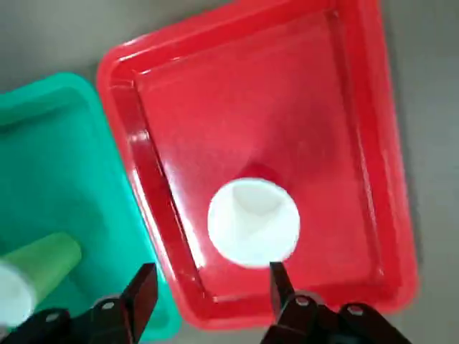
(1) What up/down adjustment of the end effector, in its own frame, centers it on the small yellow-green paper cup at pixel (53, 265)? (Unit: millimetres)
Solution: 71 millimetres down
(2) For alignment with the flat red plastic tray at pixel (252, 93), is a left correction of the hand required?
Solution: no
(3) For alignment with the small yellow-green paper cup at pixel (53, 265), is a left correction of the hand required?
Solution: yes
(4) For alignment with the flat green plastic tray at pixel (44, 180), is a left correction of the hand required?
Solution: yes
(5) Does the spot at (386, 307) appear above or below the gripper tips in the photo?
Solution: below
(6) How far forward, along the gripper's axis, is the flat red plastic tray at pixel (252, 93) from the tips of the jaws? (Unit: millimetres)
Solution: 148 millimetres
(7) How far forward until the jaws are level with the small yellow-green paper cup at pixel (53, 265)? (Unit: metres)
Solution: 0.155 metres
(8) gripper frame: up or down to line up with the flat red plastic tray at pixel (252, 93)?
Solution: up
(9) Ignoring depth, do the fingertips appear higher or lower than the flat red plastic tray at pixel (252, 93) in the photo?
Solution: lower
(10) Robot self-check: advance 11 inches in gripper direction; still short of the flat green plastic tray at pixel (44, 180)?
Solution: no
